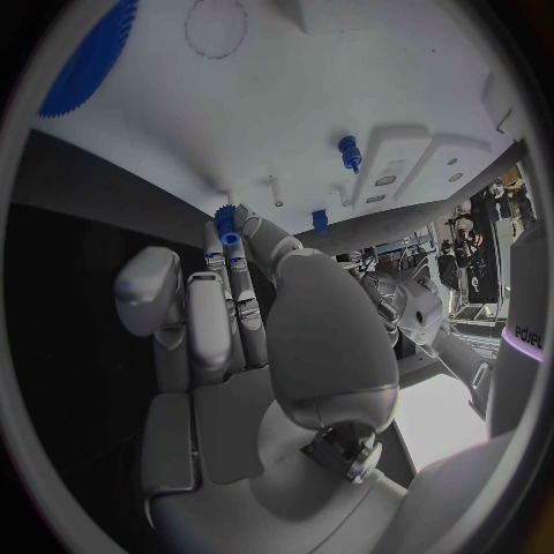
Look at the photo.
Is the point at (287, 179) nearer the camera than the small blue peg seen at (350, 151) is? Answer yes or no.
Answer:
No.
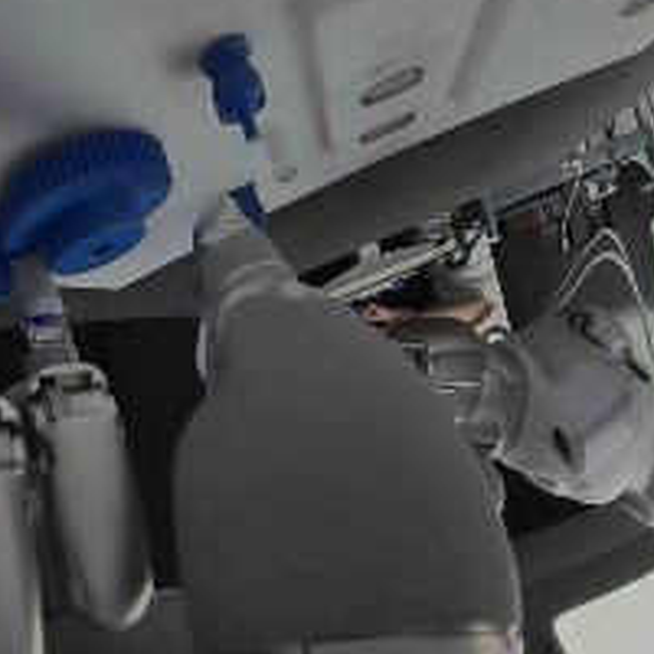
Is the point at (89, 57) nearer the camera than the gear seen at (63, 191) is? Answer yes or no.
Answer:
Yes.
